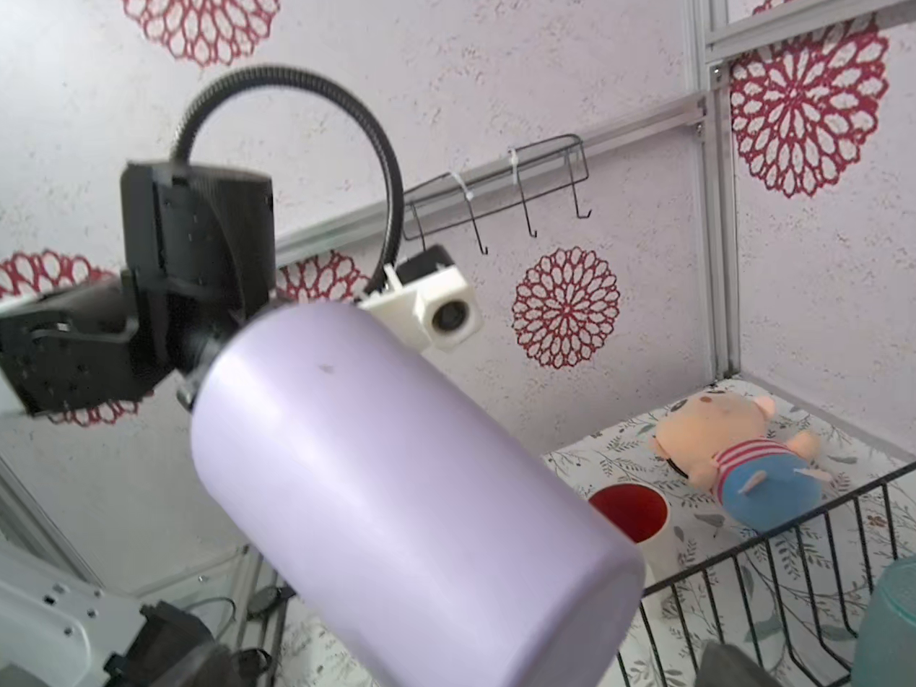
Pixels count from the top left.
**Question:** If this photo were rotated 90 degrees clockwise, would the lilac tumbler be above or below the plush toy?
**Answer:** above

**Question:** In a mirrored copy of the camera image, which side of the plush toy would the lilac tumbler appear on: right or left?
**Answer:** right

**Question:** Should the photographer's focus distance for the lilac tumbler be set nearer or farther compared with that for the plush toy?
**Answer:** nearer

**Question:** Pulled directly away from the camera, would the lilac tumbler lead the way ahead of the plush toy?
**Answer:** no

